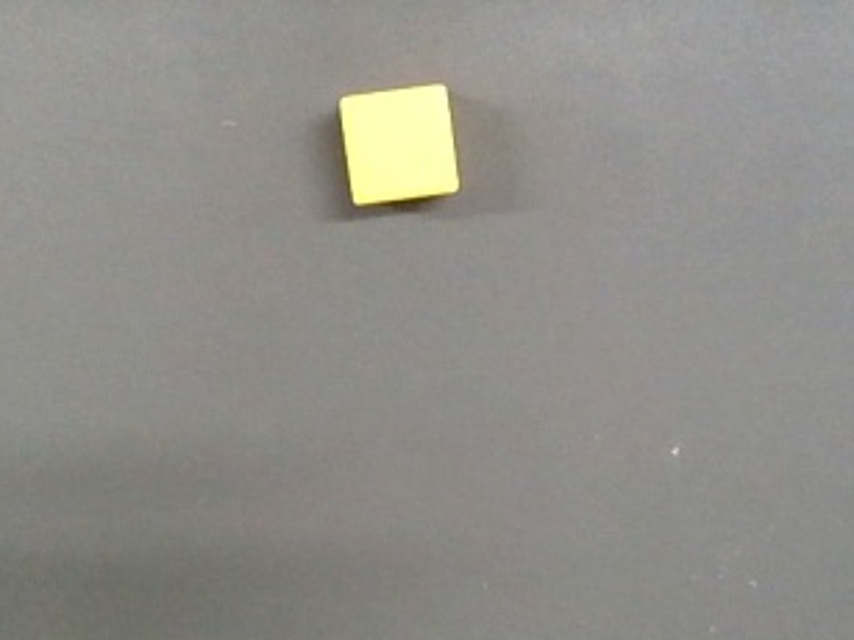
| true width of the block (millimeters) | 50 |
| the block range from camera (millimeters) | 497 |
